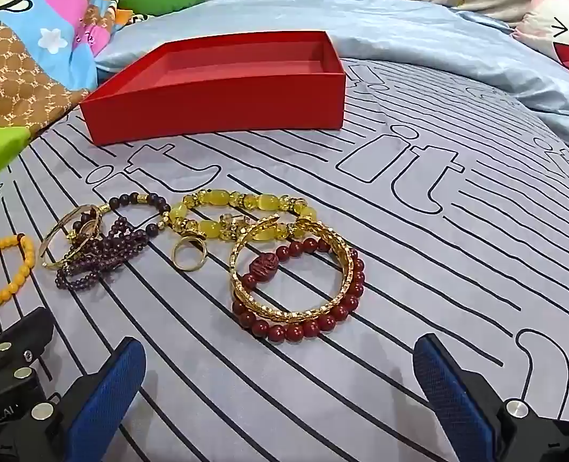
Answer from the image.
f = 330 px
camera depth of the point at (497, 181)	0.222 metres
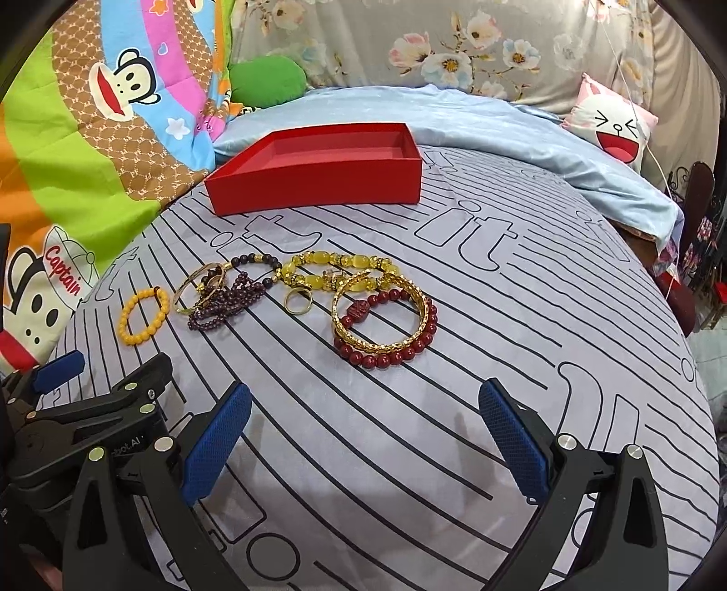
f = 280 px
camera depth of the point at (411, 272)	0.211 metres
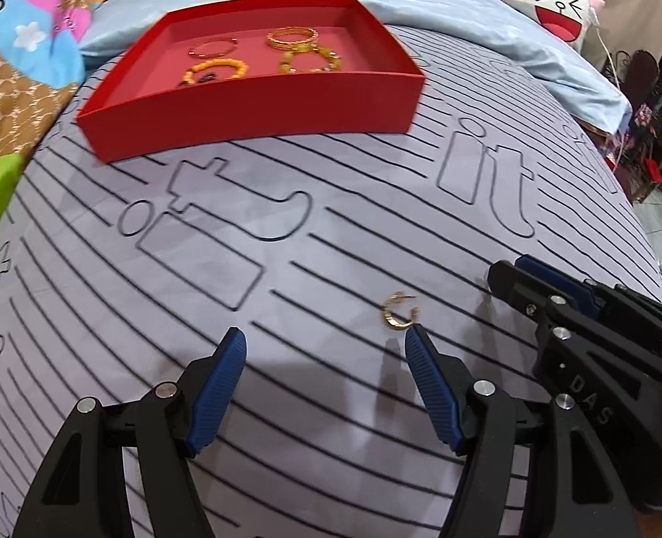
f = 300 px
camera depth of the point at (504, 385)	0.131 metres
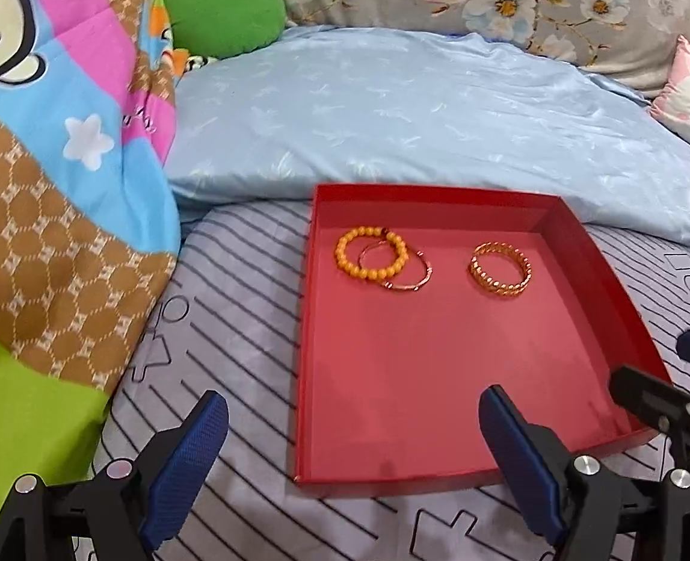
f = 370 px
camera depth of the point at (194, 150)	0.378 metres
